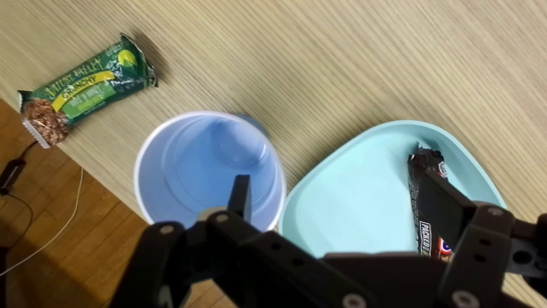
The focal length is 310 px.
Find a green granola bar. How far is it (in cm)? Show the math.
Pixel: (90, 88)
Edges: (23, 125), (144, 56)
Span in pixels = √((144 - 23)² + (125 - 56)²) = 139 px
Real span ≈ 12.8 cm
Distance from the camera = focal length × real span / span in pixels = 310 × 12.8 / 139 = 28.5 cm
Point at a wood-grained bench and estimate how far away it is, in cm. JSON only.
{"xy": [363, 51], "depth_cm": 27.8}
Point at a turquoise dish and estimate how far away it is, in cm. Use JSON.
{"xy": [354, 205], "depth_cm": 31.1}
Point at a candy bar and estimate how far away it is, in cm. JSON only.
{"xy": [425, 233], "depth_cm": 29.8}
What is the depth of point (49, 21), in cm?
28.6
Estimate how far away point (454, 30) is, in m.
0.270
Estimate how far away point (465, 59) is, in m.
0.275
